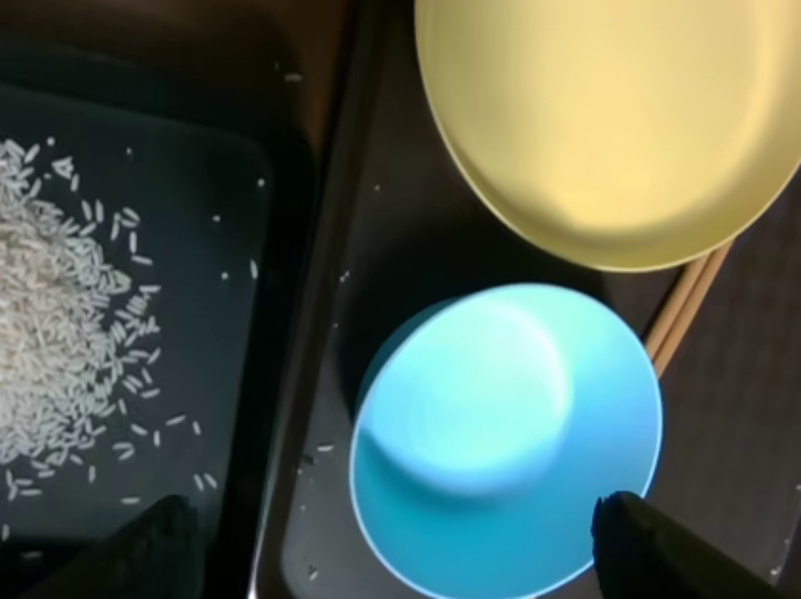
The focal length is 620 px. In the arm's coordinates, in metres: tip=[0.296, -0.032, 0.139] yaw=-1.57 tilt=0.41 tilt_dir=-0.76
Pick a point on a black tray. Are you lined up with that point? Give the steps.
Black tray: at (219, 162)
Going straight down, the gripper lands at: (284, 344)
Gap right in the picture ≈ -0.020 m
Gap up in the picture ≈ 0.064 m
Picture right, in the arm's axes = (cos(yaw), sin(yaw)) = (cos(-1.57), sin(-1.57)) = (0.001, -1.000)
Picture up, in the arm's axes = (-sin(yaw), cos(yaw)) = (1.000, 0.001)
Move = gap right × picture right + gap up × picture up = -0.020 × (0.001, -1.000) + 0.064 × (1.000, 0.001) = (0.064, 0.020) m
New position = tip + move = (0.296, -0.032) + (0.064, 0.020) = (0.360, -0.012) m
Distance to move = √(0.064² + 0.020²) = 0.067 m
Lined up (within 0.02 m)? 0.067 ≥ 0.02, so no
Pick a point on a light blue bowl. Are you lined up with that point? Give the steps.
Light blue bowl: at (509, 423)
Going straight down, the gripper lands at: (284, 344)
Gap right in the picture ≈ 0.095 m
Gap up in the picture ≈ -0.041 m
Picture right, in the arm's axes = (cos(yaw), sin(yaw)) = (cos(-1.57), sin(-1.57)) = (0.001, -1.000)
Picture up, in the arm's axes = (-sin(yaw), cos(yaw)) = (1.000, 0.001)
Move = gap right × picture right + gap up × picture up = 0.095 × (0.001, -1.000) + (-0.041) × (1.000, 0.001) = (-0.041, -0.095) m
New position = tip + move = (0.296, -0.032) + (-0.041, -0.095) = (0.255, -0.127) m
Distance to move = √((-0.041)² + (-0.095)²) = 0.103 m
Lined up (within 0.02 m)? 0.103 ≥ 0.02, so no
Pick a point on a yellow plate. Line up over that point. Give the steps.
Yellow plate: at (627, 80)
Going straight down, the gripper lands at: (284, 344)
Gap right in the picture ≈ 0.142 m
Gap up in the picture ≈ 0.101 m
Picture right, in the arm's axes = (cos(yaw), sin(yaw)) = (cos(-1.57), sin(-1.57)) = (0.001, -1.000)
Picture up, in the arm's axes = (-sin(yaw), cos(yaw)) = (1.000, 0.001)
Move = gap right × picture right + gap up × picture up = 0.142 × (0.001, -1.000) + 0.101 × (1.000, 0.001) = (0.101, -0.142) m
New position = tip + move = (0.296, -0.032) + (0.101, -0.142) = (0.397, -0.174) m
Distance to move = √(0.101² + (-0.142)²) = 0.174 m
Lined up before moving (within 0.02 m)? 0.174 ≥ 0.02, so no
